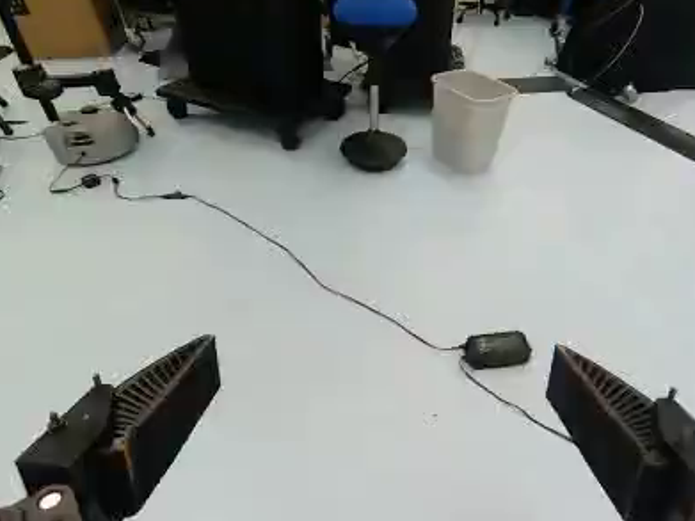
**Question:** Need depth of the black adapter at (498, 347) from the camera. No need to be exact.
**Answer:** Roughly 1.1 metres.

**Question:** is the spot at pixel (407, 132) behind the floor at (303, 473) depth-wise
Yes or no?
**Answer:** Yes.

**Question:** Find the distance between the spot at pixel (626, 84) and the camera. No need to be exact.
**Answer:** Around 2.8 metres.

